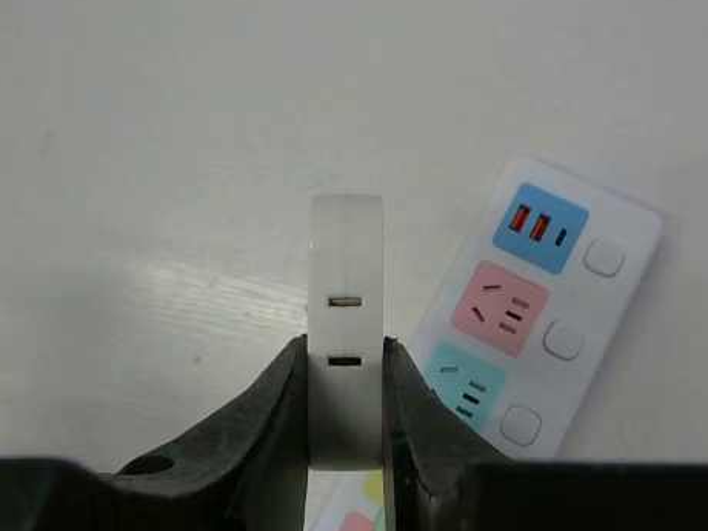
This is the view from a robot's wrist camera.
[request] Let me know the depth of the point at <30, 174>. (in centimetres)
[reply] About 35 cm.
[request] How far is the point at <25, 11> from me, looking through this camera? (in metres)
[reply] About 0.38 m from the camera.
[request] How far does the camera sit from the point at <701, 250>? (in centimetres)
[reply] Looks like 29 cm.
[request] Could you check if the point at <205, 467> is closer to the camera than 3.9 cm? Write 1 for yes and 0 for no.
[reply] 0
